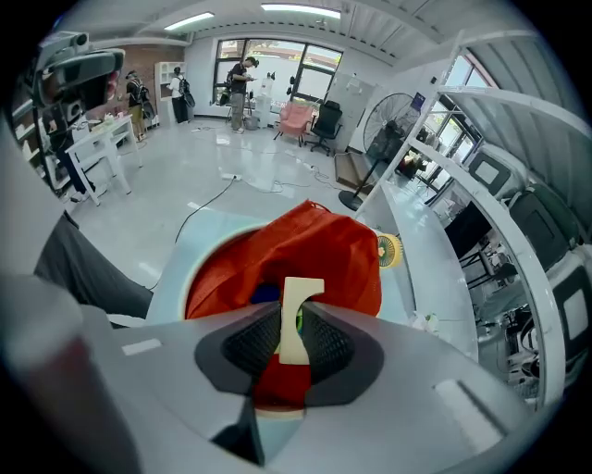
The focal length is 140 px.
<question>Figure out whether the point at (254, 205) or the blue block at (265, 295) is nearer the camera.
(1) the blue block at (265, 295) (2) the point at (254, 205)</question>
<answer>1</answer>
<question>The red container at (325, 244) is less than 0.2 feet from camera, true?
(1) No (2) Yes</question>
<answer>1</answer>
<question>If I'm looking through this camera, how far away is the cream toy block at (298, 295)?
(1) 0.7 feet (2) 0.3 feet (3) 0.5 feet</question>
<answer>2</answer>
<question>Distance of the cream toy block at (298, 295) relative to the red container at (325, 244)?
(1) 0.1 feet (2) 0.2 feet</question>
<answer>2</answer>
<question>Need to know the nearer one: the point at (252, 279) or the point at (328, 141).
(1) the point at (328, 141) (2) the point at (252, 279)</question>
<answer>2</answer>
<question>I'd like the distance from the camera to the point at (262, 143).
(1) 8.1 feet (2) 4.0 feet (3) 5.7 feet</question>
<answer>1</answer>
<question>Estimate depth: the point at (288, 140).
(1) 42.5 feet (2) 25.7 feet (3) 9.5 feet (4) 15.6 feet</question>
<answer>3</answer>
